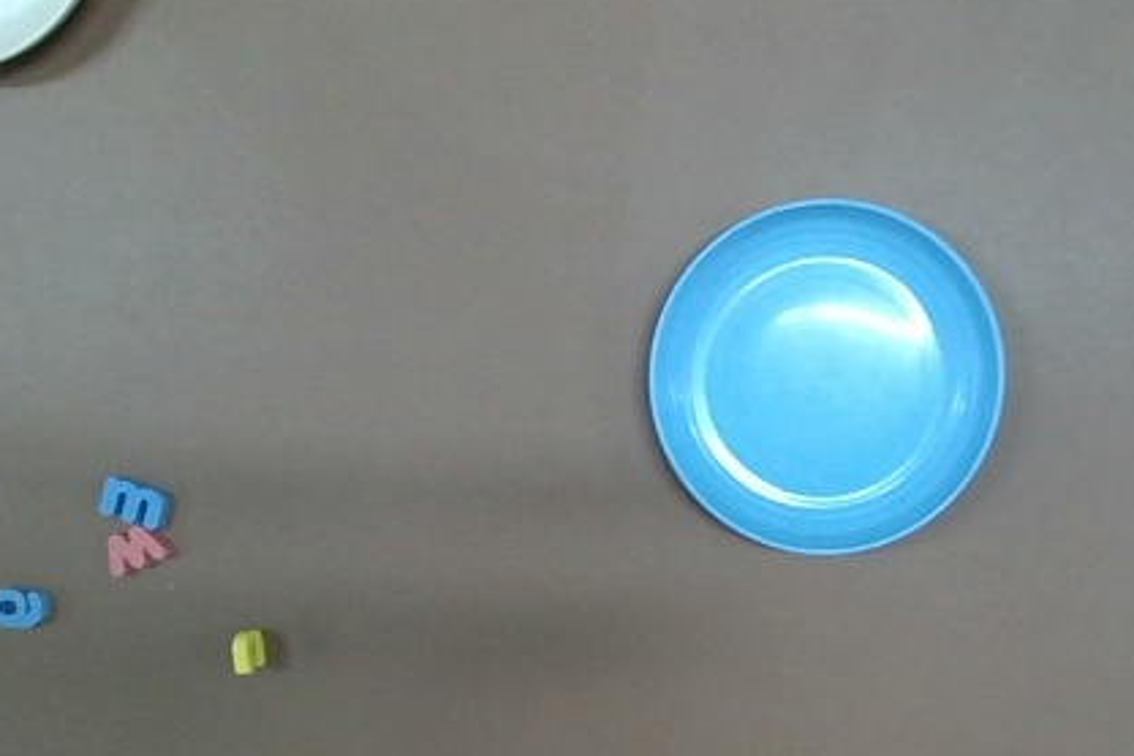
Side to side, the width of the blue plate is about twenty centimetres.
